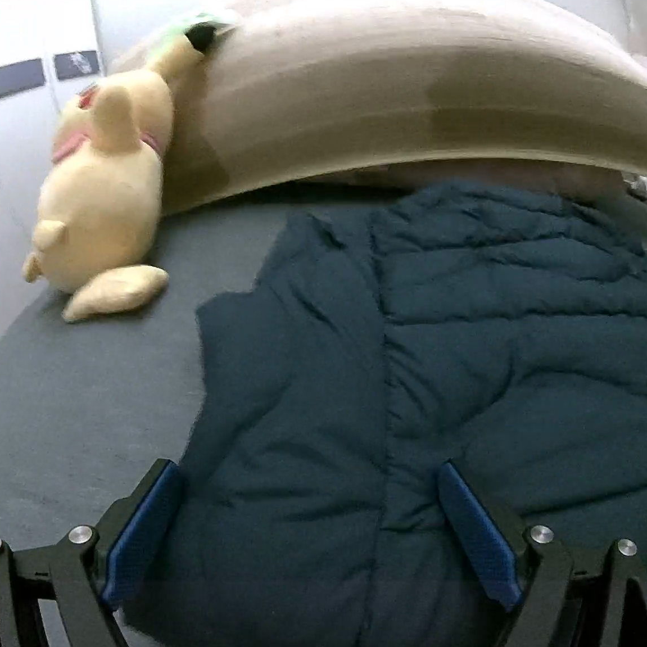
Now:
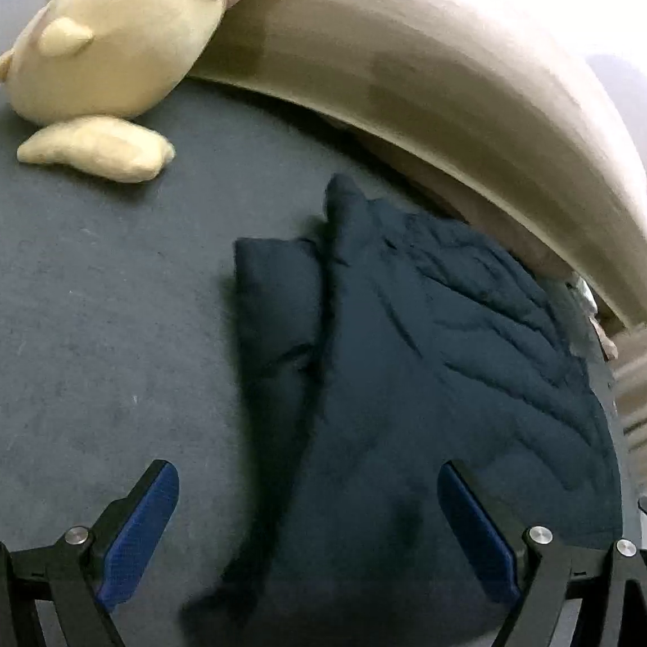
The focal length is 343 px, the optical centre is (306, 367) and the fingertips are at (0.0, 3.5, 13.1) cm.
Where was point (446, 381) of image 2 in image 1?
[392, 340]
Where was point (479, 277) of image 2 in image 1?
[460, 224]
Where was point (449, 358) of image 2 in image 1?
[405, 314]
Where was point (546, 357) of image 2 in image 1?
[583, 258]
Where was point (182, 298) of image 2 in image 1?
[172, 368]
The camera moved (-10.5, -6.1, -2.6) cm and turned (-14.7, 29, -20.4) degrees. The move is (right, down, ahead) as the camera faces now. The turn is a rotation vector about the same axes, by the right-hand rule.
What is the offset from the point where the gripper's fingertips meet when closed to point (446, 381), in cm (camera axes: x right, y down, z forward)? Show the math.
In image 1: (392, 340)
Lens distortion: small
Without the rotation = (392, 340) rotated by (14.7, -29, 20.4) degrees = (238, 250)
Disparity in x = 238 − 446 = -208 px
Pixels from centre = 238 − 306 = -68 px
Depth = (focal length × move right − pixels from centre × move ahead) ÷ disparity = (343 × (-10.5) − (-68) × (-2.6)) ÷ (-208) = (-3601.5 − 176.8) ÷ (-208) = -3778.3 ÷ (-208) = 18.2 cm
Right of the camera ≈ 7.9 cm
Down from the camera ≈ 0.8 cm
Offset = (right, down, depth) − fingertips = (7.9, 0.8, 18.2) − (0.0, 3.5, 13.1) = (7.9, -2.7, 5.1) cm
Between the fingers? no
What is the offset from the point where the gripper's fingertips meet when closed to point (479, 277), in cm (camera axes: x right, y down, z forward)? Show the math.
In image 1: (460, 224)
Lens distortion: significant, but it mostly cancels in the depth
Without the rotation = (460, 224) rotated by (14.7, -29, 20.4) degrees = (341, 170)
Disparity in x = 341 − 479 = -138 px
Pixels from centre = 341 − 306 = 35 px
Depth = (focal length × move right − pixels from centre × move ahead) ÷ disparity = (343 × (-10.5) − 35 × (-2.6)) ÷ (-138) = (-3601.5 − (-91)) ÷ (-138) = -3510.5 ÷ (-138) = 25.4 cm
Right of the camera ≈ 14.5 cm
Down from the camera ≈ -7.6 cm
Offset = (right, down, depth) − fingertips = (14.5, -7.6, 25.4) − (0.0, 3.5, 13.1) = (14.5, -11.1, 12.3) cm
Between the fingers? no
